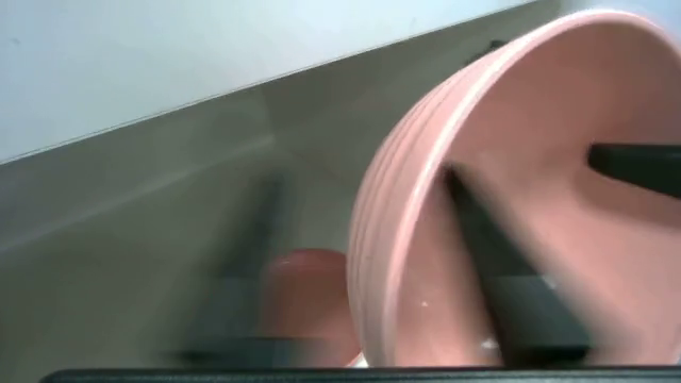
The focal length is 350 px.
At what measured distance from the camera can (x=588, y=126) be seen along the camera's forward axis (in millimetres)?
160

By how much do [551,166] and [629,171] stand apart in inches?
1.24

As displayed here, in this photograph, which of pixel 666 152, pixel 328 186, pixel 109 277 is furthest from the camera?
pixel 328 186

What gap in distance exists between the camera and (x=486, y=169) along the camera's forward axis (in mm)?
173

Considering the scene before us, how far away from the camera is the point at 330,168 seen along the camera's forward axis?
0.613 metres

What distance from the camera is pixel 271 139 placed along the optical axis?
72.4cm

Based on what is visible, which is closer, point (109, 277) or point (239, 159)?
point (109, 277)

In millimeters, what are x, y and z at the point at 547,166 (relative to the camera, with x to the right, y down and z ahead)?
(106, -16, 178)

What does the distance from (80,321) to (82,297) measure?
0.042 m

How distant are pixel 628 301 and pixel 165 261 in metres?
0.503

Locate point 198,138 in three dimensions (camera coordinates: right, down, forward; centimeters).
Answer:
(-27.0, -11.2, 65.2)

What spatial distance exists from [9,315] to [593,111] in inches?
24.24

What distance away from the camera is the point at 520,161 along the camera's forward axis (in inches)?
6.91

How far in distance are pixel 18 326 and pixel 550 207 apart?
56.4 centimetres

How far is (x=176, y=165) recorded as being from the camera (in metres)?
0.647

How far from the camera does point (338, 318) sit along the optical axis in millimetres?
369

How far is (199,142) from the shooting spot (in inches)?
25.81

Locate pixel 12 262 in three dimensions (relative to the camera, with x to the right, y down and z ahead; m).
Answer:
(-0.478, 0.092, 0.499)

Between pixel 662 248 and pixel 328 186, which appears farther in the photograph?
pixel 328 186

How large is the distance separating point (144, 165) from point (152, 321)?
0.319 meters

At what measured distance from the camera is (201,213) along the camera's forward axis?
575 millimetres

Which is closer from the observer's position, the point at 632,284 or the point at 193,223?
the point at 632,284

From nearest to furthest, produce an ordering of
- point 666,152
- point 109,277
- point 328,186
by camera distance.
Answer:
point 666,152, point 109,277, point 328,186
